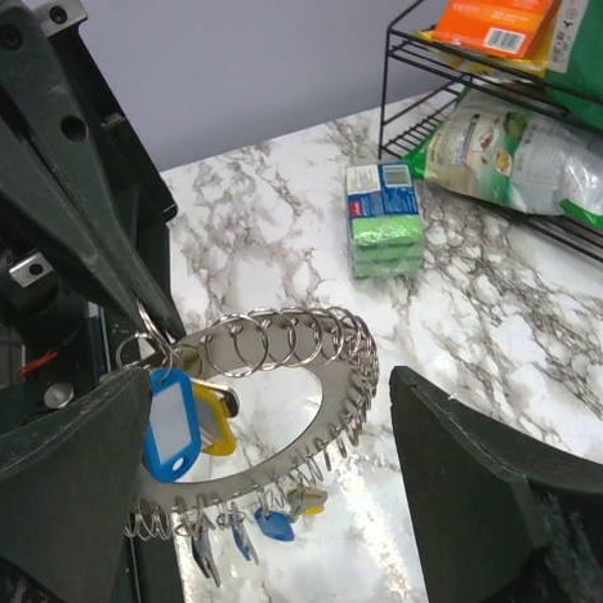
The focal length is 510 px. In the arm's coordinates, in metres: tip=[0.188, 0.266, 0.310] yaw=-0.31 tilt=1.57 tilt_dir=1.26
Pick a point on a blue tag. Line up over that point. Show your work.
Blue tag: pixel (169, 423)
Going straight down, the gripper lands at: (320, 594)
Error right in the image ~ -0.035 m
Error up in the image ~ -0.002 m
Image right, in the arm's axes = (cos(yaw), sin(yaw)) = (cos(-0.31), sin(-0.31)) = (0.952, -0.305)
Image up, in the arm's axes = (-sin(yaw), cos(yaw)) = (0.305, 0.952)
Move = error right * image right + error up * image up = -0.035 * (0.952, -0.305) + (-0.002) * (0.305, 0.952) = (-0.034, 0.009) m
Goal = tip + move = (0.188, 0.266) + (-0.034, 0.009) = (0.154, 0.275) m
Length of the move = sqrt((-0.034)**2 + 0.009**2) = 0.035 m
Lined up to begin with (within 0.02 m)? 0.035 >= 0.02, so no
